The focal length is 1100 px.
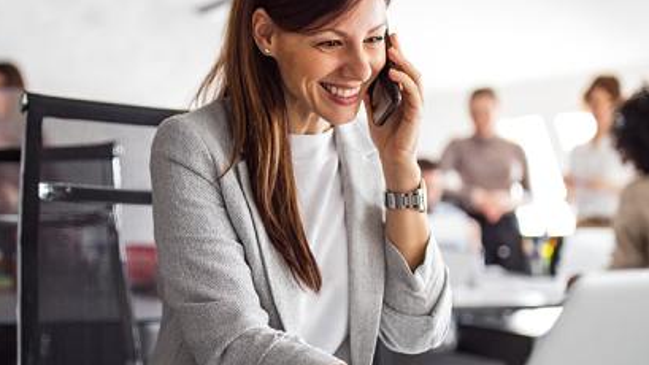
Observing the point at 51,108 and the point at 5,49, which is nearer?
the point at 51,108

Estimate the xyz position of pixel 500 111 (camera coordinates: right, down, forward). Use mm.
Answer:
(1516, -608, 9495)

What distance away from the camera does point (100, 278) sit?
1984mm

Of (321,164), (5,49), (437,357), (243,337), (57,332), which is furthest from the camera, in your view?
(5,49)

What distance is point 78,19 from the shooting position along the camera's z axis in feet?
29.6

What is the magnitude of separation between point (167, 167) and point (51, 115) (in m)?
0.45

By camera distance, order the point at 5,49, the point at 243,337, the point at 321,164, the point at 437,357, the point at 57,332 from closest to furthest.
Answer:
the point at 243,337 < the point at 321,164 < the point at 57,332 < the point at 437,357 < the point at 5,49

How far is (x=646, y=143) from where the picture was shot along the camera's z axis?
3.18 metres

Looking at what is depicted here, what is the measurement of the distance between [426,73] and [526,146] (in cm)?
112

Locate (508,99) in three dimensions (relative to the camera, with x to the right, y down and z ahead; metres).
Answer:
(1.58, -0.71, 9.44)

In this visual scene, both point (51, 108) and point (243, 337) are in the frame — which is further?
point (51, 108)

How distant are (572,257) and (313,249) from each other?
5.02 m

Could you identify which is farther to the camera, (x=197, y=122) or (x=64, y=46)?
(x=64, y=46)

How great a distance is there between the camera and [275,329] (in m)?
1.37

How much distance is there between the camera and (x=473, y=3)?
26.0 feet

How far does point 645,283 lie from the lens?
82 cm

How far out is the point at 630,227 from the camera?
319 centimetres

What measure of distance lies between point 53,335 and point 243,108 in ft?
2.05

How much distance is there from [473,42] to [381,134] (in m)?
7.36

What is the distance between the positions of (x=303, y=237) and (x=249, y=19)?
300mm

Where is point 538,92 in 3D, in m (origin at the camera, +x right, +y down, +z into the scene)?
(1.78, -0.74, 9.17)

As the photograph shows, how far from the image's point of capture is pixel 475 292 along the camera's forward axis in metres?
3.40

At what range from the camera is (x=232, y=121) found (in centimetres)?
148
